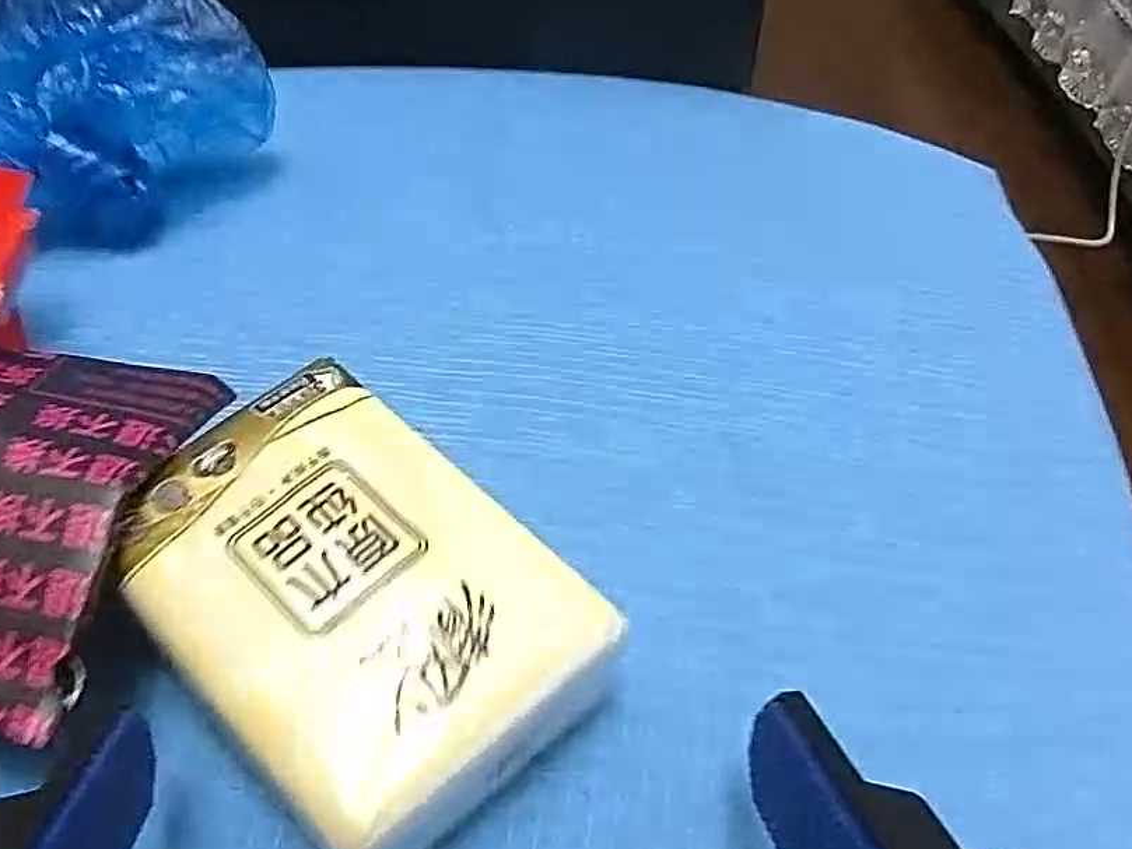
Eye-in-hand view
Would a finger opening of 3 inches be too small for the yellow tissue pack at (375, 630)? no
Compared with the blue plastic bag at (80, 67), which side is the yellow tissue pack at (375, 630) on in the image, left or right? right
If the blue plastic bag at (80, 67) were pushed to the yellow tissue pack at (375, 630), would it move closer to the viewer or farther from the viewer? closer
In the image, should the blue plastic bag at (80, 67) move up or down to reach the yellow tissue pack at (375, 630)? down
